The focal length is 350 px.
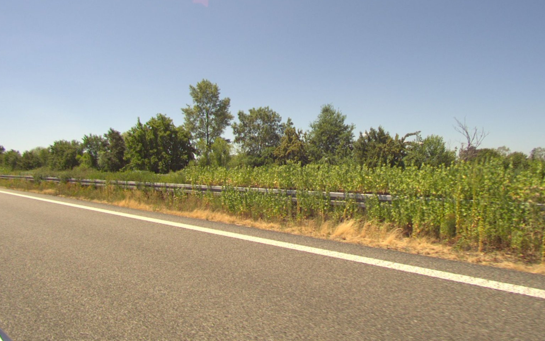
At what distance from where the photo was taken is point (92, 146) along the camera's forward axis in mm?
73238

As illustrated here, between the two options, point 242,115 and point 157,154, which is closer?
point 242,115

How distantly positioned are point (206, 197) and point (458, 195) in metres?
7.70

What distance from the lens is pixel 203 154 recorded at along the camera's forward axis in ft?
162

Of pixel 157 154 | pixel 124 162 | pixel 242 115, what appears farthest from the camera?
pixel 124 162

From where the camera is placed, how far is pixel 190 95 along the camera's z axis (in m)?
56.9

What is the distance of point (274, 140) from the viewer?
4406 cm

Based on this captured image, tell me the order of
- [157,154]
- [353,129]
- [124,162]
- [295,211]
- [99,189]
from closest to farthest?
[295,211] → [99,189] → [353,129] → [157,154] → [124,162]

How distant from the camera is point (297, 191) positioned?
9.40 m

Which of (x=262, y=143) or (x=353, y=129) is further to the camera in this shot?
(x=262, y=143)

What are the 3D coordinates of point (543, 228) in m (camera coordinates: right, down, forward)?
(4.44, 0.92, 5.73)

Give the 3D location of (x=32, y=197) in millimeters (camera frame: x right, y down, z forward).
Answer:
(-12020, 1300, 17932)

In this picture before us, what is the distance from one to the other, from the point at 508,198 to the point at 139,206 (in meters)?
11.2

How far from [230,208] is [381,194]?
4.47 m

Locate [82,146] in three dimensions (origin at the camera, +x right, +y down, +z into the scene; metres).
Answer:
(-38.92, -4.75, 72.98)

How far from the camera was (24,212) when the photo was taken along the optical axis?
11887 millimetres

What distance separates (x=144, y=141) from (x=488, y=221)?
6091 centimetres

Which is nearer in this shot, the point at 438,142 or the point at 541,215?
the point at 541,215

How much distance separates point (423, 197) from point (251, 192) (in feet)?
14.3

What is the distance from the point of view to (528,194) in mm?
6119

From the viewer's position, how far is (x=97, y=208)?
41.3 ft

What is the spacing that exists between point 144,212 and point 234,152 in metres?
35.9

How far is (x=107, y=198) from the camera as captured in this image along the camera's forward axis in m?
15.8
